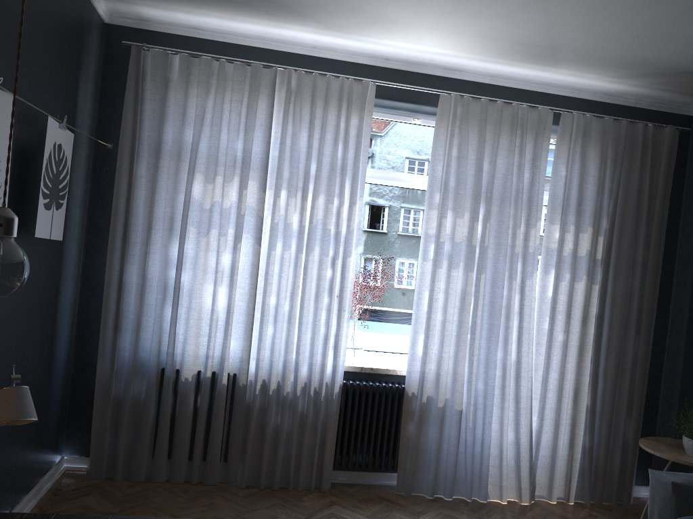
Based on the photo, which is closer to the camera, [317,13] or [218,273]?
[317,13]

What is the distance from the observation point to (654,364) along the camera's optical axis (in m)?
4.60

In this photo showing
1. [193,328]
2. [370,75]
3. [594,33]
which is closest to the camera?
[594,33]

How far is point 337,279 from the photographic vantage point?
4.05 meters

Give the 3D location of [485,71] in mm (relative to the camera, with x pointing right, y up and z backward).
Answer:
(981, 1396, -4231)

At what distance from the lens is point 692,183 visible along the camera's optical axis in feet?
14.8

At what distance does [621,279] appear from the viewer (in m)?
4.31

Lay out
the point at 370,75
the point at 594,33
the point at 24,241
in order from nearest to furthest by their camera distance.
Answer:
the point at 24,241 → the point at 594,33 → the point at 370,75

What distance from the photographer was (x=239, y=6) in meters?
3.56

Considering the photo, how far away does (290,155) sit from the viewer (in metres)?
3.93

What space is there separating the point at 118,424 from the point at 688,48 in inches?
164

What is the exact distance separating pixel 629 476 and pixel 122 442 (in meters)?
3.55

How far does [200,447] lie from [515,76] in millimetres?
3349

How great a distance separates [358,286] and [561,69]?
6.72 ft

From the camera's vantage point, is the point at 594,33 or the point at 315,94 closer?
the point at 594,33

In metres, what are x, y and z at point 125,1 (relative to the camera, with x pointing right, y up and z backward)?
(-1.35, 1.64, -3.67)

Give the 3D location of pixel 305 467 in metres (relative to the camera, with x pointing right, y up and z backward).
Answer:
(-0.27, -1.34, -4.03)

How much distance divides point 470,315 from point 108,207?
8.32 feet

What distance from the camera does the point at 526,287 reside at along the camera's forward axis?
417 centimetres

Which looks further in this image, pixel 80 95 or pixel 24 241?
pixel 80 95

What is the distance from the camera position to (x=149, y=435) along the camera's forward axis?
12.7 feet

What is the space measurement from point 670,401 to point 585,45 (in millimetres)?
2699

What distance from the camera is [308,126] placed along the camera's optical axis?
3971mm
